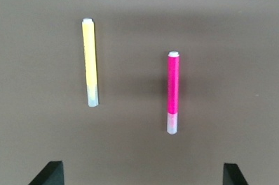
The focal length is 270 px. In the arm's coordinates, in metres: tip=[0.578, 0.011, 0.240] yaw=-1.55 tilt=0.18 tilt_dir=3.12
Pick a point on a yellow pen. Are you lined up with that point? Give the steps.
Yellow pen: at (90, 63)
Where the gripper would land: (155, 62)
Error right in the picture ≈ -0.094 m
Error up in the picture ≈ 0.001 m
Picture right, in the arm's axes = (cos(yaw), sin(yaw)) = (cos(-1.55), sin(-1.55)) = (0.021, -1.000)
Picture up, in the arm's axes = (-sin(yaw), cos(yaw)) = (1.000, 0.021)
Move = error right × picture right + error up × picture up = -0.094 × (0.021, -1.000) + 0.001 × (1.000, 0.021) = (-0.001, 0.094) m
New position = tip + move = (0.578, 0.011) + (-0.001, 0.094) = (0.577, 0.105) m
Length of the move = √((-0.001)² + 0.094²) = 0.094 m
Lined up (within 0.02 m)? 0.094 ≥ 0.02, so no
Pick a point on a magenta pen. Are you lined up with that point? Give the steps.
Magenta pen: at (173, 92)
Where the gripper would land: (155, 62)
Error right in the picture ≈ 0.026 m
Error up in the picture ≈ -0.046 m
Picture right, in the arm's axes = (cos(yaw), sin(yaw)) = (cos(-1.55), sin(-1.55)) = (0.021, -1.000)
Picture up, in the arm's axes = (-sin(yaw), cos(yaw)) = (1.000, 0.021)
Move = error right × picture right + error up × picture up = 0.026 × (0.021, -1.000) + (-0.046) × (1.000, 0.021) = (-0.045, -0.027) m
New position = tip + move = (0.578, 0.011) + (-0.045, -0.027) = (0.533, -0.016) m
Length of the move = √((-0.045)² + (-0.027)²) = 0.052 m
Lined up (within 0.02 m)? 0.052 ≥ 0.02, so no
